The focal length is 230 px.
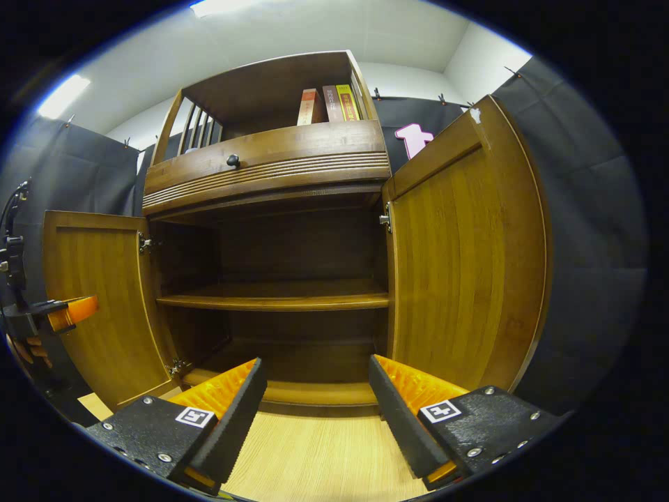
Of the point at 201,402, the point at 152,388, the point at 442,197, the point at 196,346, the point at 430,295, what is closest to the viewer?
the point at 201,402

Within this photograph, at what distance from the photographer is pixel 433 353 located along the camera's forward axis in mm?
219

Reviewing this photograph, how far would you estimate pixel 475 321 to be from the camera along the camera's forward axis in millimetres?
148

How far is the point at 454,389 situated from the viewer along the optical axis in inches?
3.27

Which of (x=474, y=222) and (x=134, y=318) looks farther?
(x=134, y=318)

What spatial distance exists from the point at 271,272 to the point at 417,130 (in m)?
1.002

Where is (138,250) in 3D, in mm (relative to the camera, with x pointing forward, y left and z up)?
(375, 459, 5)

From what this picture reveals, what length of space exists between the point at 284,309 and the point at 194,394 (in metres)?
0.319

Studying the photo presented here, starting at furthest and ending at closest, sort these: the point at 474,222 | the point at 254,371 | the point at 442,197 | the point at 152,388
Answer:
the point at 152,388 > the point at 442,197 > the point at 474,222 > the point at 254,371

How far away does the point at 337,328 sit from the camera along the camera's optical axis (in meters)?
0.809

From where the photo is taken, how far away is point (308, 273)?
792mm

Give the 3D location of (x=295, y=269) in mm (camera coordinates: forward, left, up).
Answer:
(792, 139, -76)

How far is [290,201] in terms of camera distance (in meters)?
0.430

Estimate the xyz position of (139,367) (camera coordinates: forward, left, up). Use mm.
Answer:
(306, 463, -322)

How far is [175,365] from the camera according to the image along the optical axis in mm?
437

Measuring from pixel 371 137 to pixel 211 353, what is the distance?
0.886 metres

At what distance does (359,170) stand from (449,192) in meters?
0.218

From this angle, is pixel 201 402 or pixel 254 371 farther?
pixel 254 371

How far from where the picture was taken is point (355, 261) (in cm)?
78.9

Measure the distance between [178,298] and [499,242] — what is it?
614 mm

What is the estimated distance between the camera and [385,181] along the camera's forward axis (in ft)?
1.216

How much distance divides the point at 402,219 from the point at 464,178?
6.82 inches

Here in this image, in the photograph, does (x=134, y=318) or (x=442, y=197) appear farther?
(x=134, y=318)
